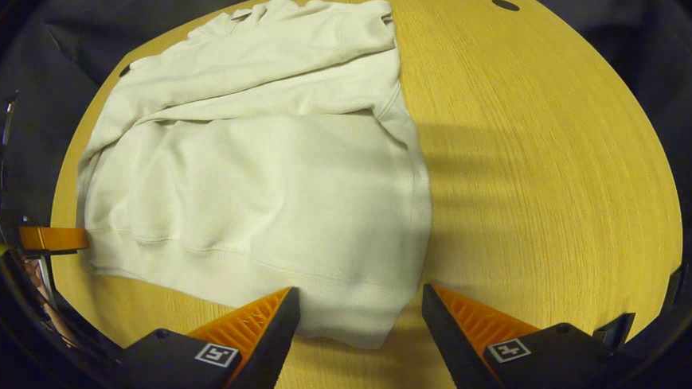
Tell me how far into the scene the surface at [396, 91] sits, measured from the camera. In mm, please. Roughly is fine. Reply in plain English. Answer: About 199 millimetres from the camera.
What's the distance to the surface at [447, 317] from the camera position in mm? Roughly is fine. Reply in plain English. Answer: The depth is 105 millimetres.
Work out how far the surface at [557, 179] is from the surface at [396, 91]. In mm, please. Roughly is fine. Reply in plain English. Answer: Estimated: 169 millimetres.
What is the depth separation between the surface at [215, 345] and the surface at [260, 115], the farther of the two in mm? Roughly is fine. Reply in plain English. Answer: Around 137 millimetres deeper.
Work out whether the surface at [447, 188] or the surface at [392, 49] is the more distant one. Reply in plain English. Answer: The surface at [392, 49].
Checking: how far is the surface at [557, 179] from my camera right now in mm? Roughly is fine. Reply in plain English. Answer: That's 164 millimetres.
